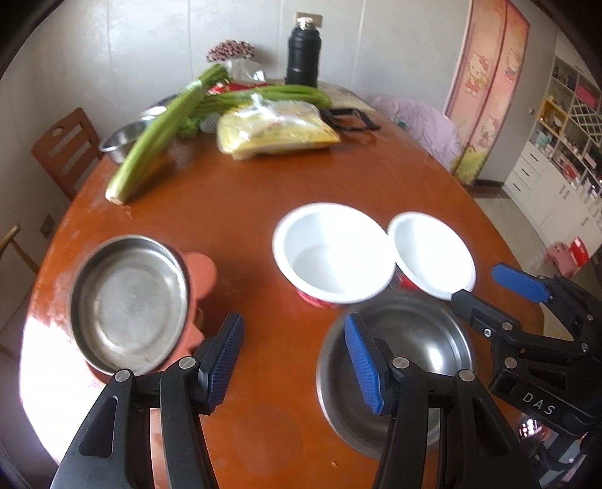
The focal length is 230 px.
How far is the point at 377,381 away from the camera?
0.229ft

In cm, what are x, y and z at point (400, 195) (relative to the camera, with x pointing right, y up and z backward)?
(17.2, 10.3, -34.8)

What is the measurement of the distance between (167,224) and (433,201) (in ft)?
1.403

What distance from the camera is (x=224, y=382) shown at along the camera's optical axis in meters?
0.078

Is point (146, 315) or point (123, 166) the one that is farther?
point (123, 166)

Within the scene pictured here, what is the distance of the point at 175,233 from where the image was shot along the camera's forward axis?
0.895ft

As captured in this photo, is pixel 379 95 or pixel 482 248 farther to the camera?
pixel 379 95

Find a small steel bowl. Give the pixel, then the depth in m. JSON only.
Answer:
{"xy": [124, 137], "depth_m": 0.383}

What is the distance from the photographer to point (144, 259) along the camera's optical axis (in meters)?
0.204

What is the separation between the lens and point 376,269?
0.651 ft

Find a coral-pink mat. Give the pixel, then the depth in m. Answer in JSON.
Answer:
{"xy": [201, 269], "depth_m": 0.197}

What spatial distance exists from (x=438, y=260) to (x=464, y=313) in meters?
0.151

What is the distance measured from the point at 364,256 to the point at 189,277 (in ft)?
0.550

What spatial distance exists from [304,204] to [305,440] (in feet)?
0.915

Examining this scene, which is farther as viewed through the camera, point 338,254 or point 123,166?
point 123,166

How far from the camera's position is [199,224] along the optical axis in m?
0.283

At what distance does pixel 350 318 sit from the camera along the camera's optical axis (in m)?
0.111

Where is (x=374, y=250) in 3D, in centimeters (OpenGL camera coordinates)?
(7.4, 0.7, -21.3)

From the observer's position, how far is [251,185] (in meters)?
0.335

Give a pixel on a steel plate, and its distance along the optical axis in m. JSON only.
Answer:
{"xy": [130, 305], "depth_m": 0.183}
